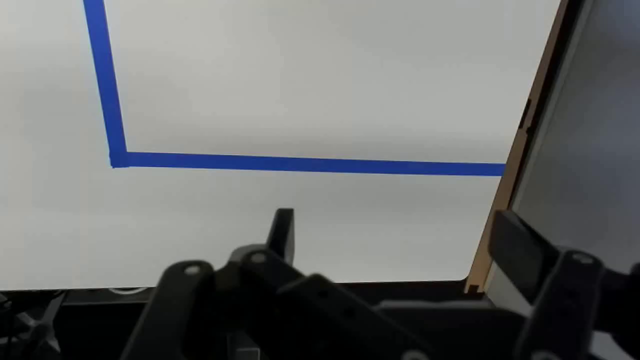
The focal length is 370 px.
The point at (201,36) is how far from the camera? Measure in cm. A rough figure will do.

48 cm

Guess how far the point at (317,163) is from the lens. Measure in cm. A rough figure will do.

58 cm

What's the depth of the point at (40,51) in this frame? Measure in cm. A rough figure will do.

47 cm

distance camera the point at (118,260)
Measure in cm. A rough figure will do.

63 cm

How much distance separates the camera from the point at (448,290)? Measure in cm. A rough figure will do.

76 cm

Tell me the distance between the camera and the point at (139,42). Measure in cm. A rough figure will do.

47 cm

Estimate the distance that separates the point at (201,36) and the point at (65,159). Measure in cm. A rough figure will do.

27 cm

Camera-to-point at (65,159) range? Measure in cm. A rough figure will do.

53 cm

